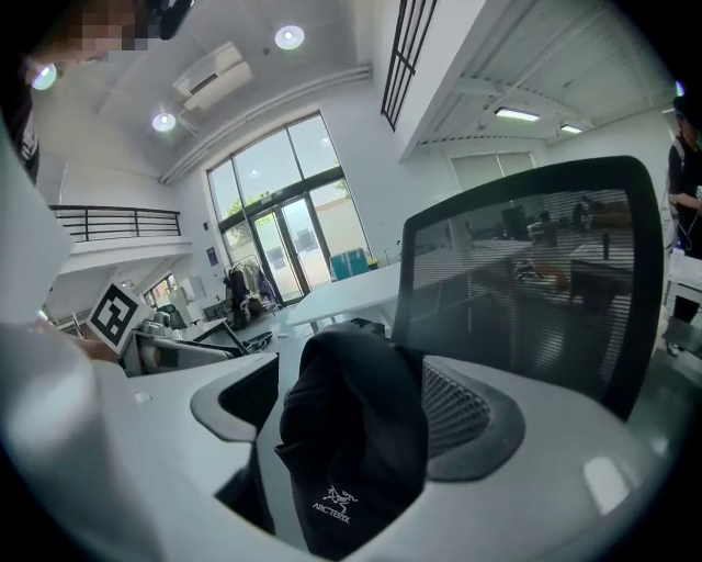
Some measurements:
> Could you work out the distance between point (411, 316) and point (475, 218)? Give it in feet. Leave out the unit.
0.8
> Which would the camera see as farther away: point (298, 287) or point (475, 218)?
point (298, 287)
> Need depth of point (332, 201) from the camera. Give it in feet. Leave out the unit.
11.7
